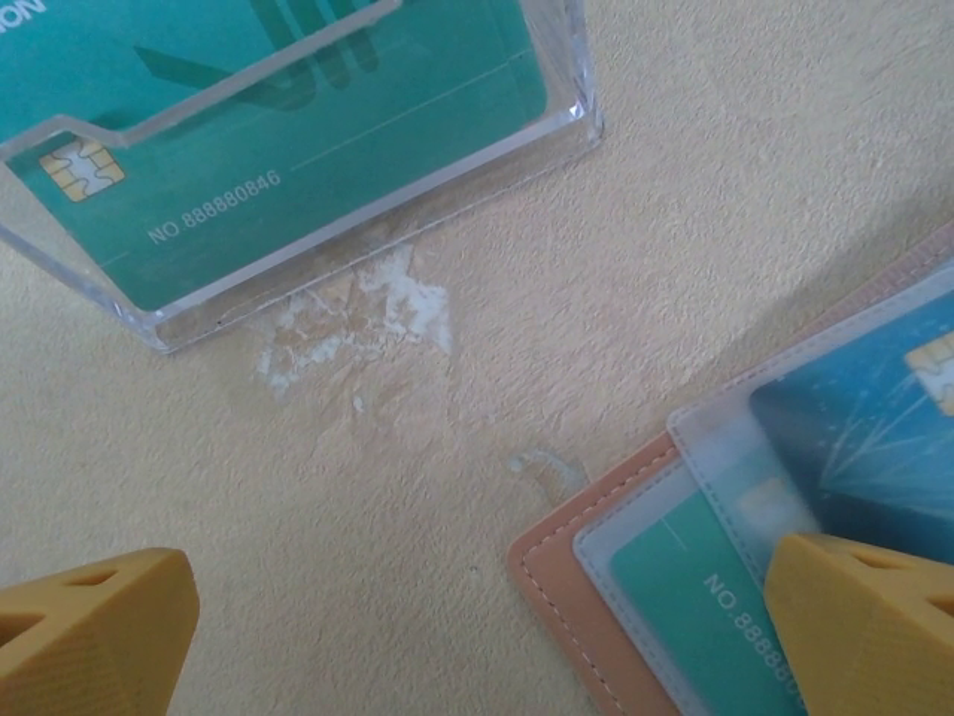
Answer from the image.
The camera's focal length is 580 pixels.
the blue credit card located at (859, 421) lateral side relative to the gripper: right
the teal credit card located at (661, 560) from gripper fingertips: 3 centimetres
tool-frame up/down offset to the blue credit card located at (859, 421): 2 centimetres up
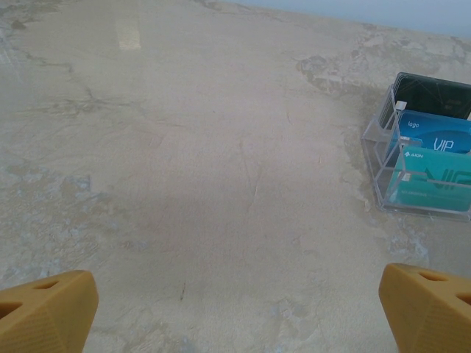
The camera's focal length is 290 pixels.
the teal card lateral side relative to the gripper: right
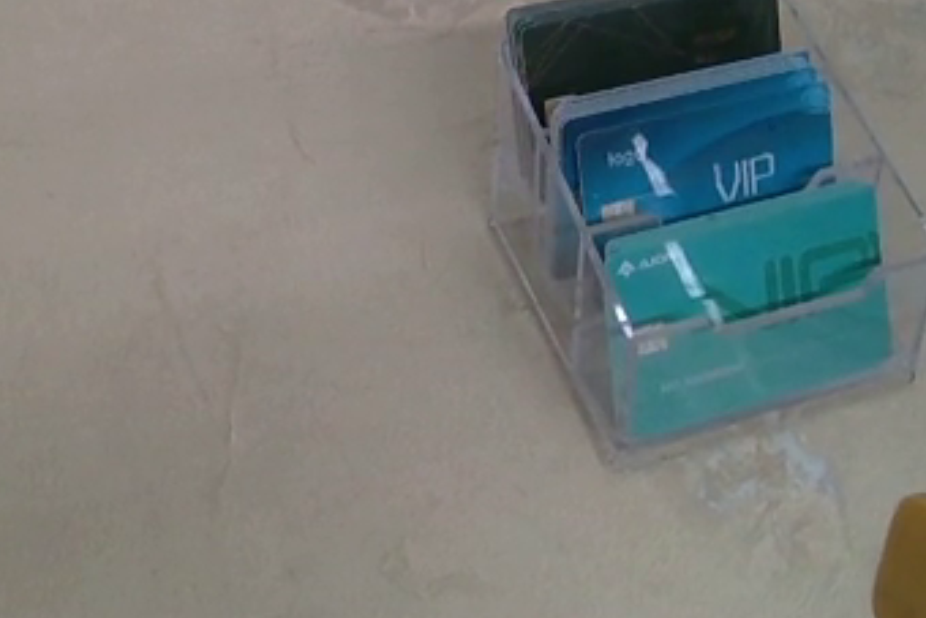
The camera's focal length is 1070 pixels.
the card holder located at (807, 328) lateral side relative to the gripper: right
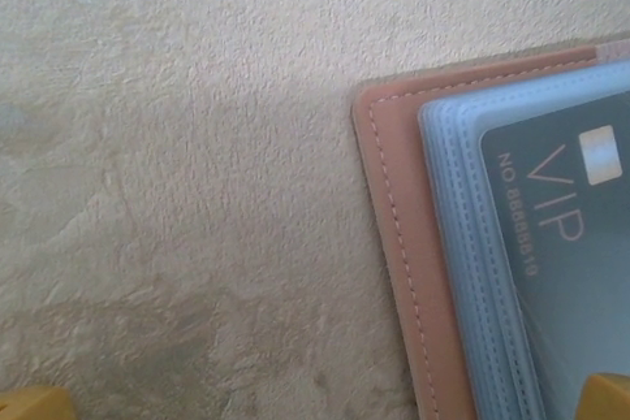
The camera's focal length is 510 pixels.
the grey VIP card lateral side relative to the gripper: right
